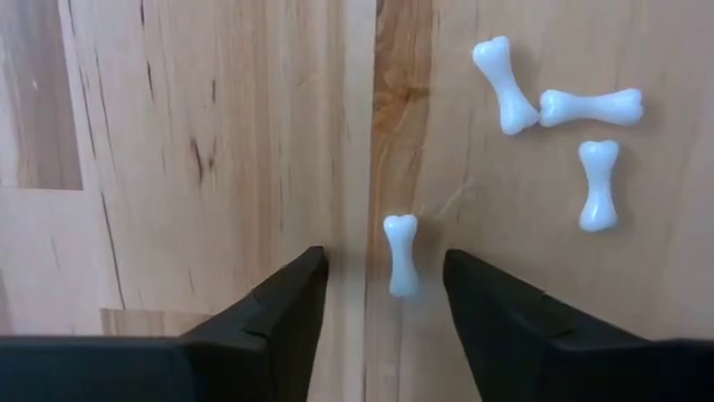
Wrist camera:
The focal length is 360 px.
Prompt: Camera-to-surface at (544, 209) range?
[A] 20.4 centimeters
[B] 10.4 centimeters
[C] 79.0 centimeters
[D] 40.1 centimeters
Response: B

Prompt: what depth is the surface at (441, 163) at
[A] 10.2 centimeters
[B] 4.5 centimeters
[C] 6.7 centimeters
[D] 15.4 centimeters
Response: A

Prompt: What is the depth value of the surface at (180, 51)?
[A] 3.2 centimeters
[B] 5.6 centimeters
[C] 9.9 centimeters
Response: C

Prompt: The surface at (393, 376) — depth?
[A] 7.6 centimeters
[B] 11.8 centimeters
Response: B

Prompt: What's the distance to the surface at (611, 296) from the camera position?
[A] 10.9 centimeters
[B] 6.0 centimeters
[C] 19.7 centimeters
Response: A

